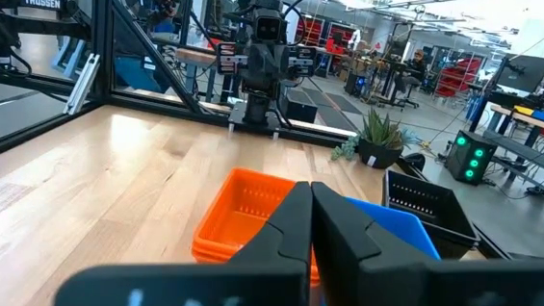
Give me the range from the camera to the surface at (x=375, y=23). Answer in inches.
195.9 inches

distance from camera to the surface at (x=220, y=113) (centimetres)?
78.5 centimetres

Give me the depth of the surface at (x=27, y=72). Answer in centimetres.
77.4 centimetres

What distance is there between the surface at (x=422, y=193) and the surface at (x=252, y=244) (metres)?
0.510 metres

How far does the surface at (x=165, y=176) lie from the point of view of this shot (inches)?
19.1 inches

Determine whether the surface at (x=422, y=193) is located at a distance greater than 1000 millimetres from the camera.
no

